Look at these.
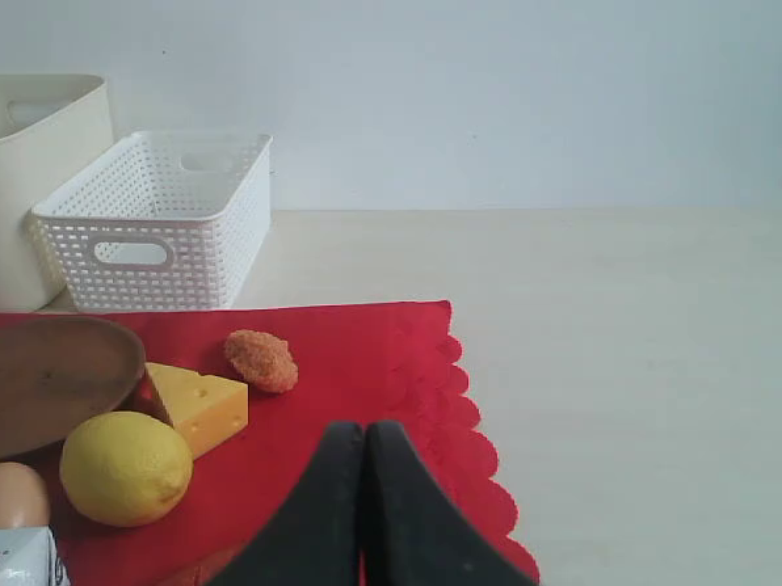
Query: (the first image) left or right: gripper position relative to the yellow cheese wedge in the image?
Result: right
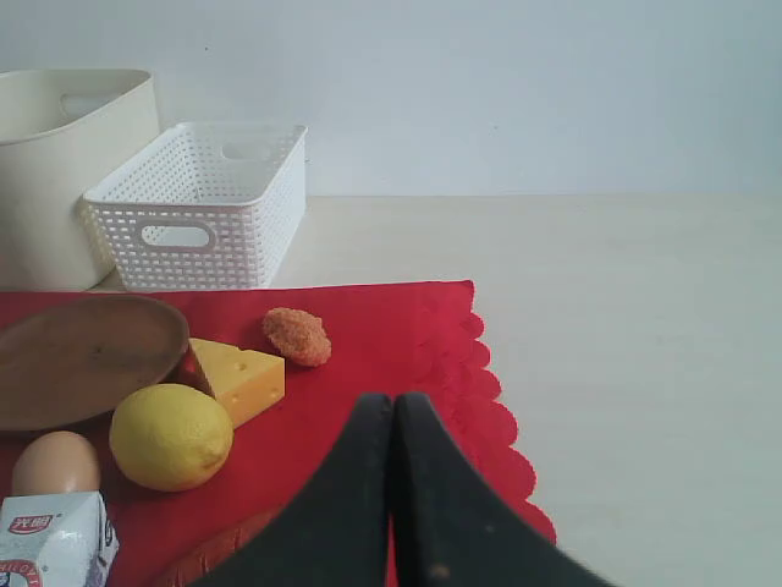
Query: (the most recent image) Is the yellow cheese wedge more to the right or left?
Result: left
